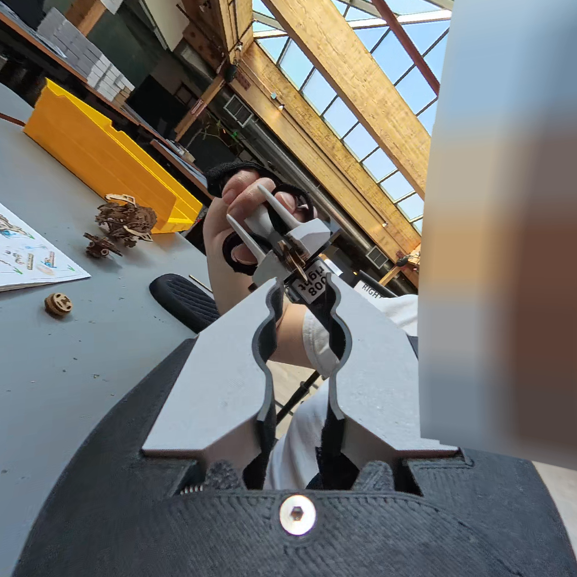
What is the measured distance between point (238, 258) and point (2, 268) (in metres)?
0.198

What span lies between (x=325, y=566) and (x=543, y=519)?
4.0 cm

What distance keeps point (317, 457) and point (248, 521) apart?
10.86 inches

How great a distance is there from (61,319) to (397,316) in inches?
14.32

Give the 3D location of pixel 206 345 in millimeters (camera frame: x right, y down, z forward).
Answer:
(-24, 18, 93)

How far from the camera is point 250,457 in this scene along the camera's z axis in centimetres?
7.1

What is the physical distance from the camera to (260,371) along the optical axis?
8.2 cm

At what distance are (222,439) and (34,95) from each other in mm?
4466

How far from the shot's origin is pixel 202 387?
0.256 ft

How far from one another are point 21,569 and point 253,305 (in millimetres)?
79

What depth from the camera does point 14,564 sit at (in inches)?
5.40

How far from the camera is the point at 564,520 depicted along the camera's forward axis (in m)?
0.171

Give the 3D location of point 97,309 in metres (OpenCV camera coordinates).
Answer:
(-0.199, 0.024, 0.330)

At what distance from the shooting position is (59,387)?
0.225 metres

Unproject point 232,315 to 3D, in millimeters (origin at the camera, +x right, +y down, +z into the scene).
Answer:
(-19, 10, 107)

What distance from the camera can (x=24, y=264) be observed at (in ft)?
0.981

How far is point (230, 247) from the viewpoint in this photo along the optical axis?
0.265 metres

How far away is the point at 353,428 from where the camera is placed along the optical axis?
0.216ft
